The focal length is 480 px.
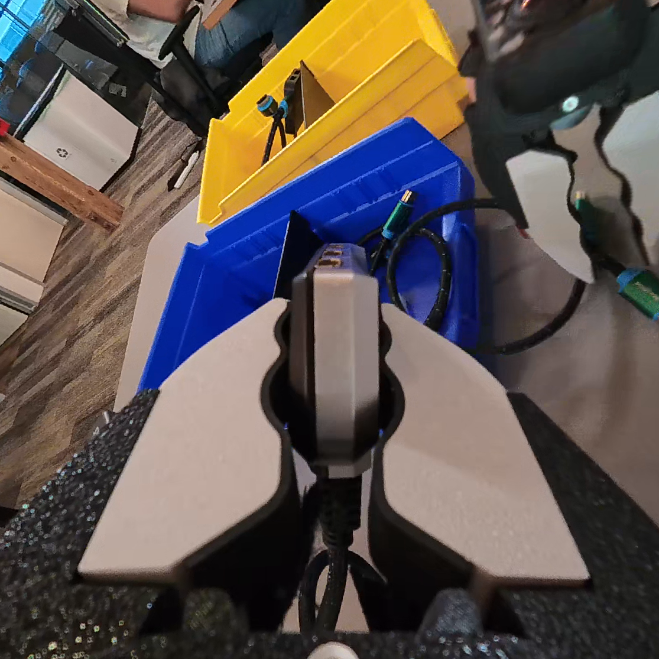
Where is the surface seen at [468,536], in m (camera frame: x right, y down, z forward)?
(0.020, 0.030, 0.066)

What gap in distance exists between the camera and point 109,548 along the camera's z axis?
64 millimetres

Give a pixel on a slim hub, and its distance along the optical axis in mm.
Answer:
(335,360), 91 mm

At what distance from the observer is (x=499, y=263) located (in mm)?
366

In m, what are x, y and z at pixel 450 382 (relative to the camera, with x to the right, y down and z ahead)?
(0.024, 0.011, 0.096)

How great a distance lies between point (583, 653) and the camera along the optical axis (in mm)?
54

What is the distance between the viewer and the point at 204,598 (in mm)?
58

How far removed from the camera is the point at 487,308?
35.5 cm

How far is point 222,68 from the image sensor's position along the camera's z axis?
1877 mm

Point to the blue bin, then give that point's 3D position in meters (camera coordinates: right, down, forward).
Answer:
[314,218], at (-0.014, -0.100, 0.446)

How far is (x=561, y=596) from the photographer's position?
0.060 metres

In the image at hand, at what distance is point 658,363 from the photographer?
26.6cm

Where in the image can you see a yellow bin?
(350, 71)
